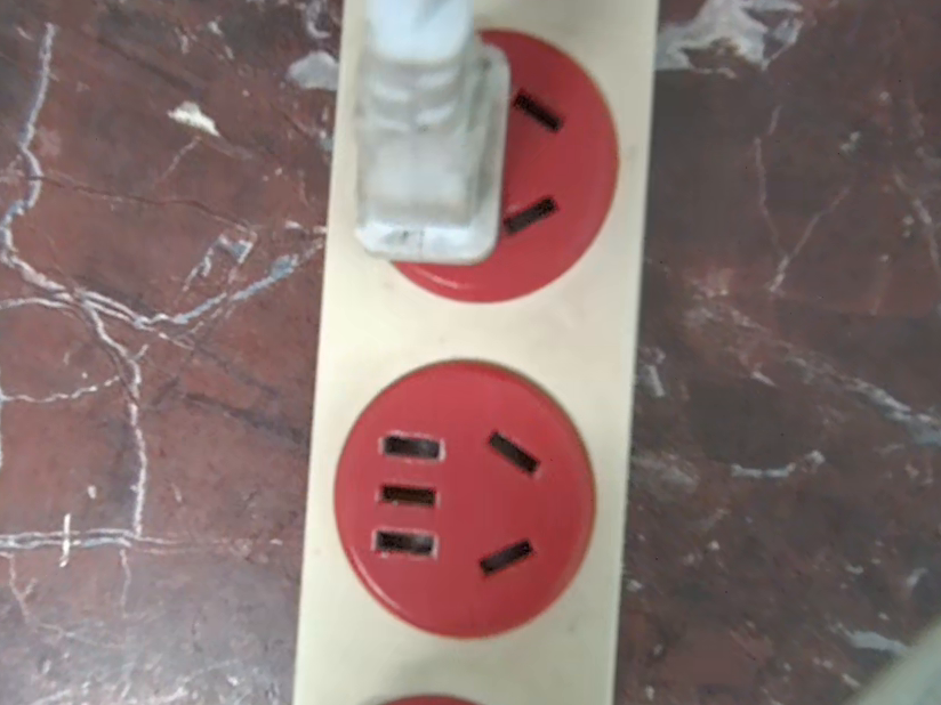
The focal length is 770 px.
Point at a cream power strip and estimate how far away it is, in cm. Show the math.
Location: (473, 364)
Edge pixels: (319, 327), (634, 349)
Size in the image = √((634 - 319)² + (349 - 327)²) = 316 px
Real size ≈ 4.6 cm
Distance = focal length × real size / size in the image = 770 × 4.6 / 316 = 11.2 cm
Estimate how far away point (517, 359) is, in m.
0.11
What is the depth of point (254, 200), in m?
0.15
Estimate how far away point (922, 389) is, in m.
0.14
